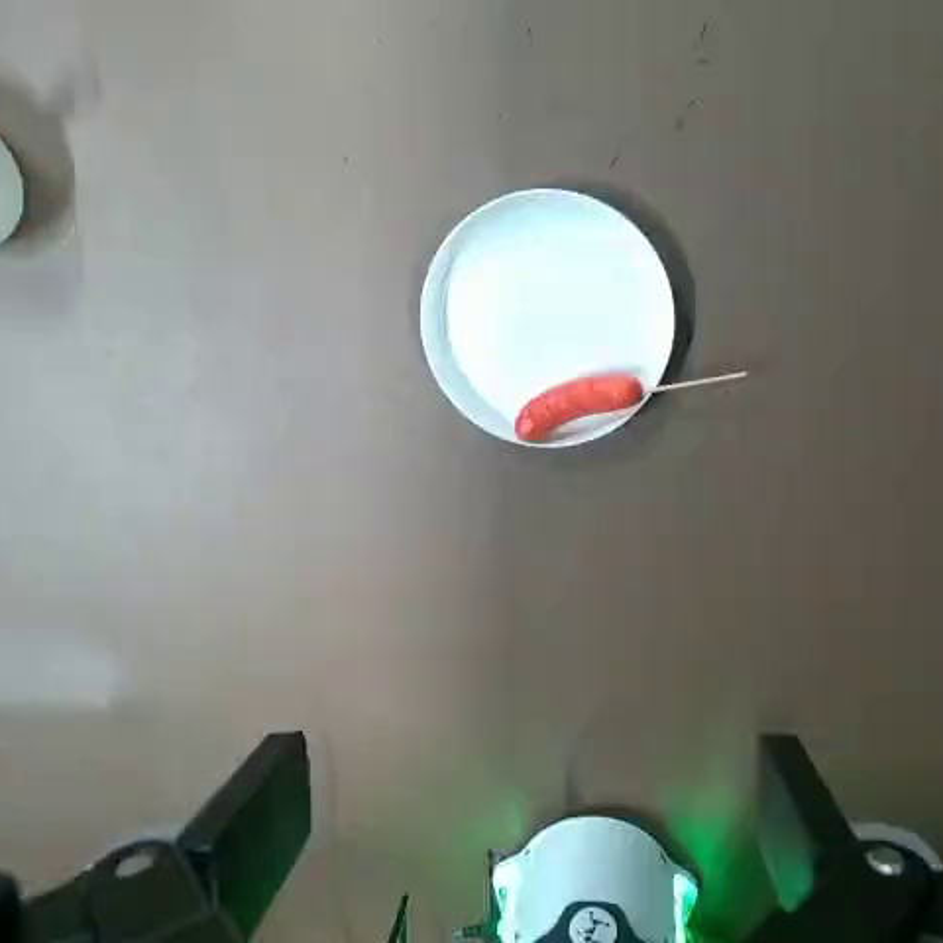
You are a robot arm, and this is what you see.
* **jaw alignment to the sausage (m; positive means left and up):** [-0.01, 0.06]
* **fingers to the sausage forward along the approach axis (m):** 0.41
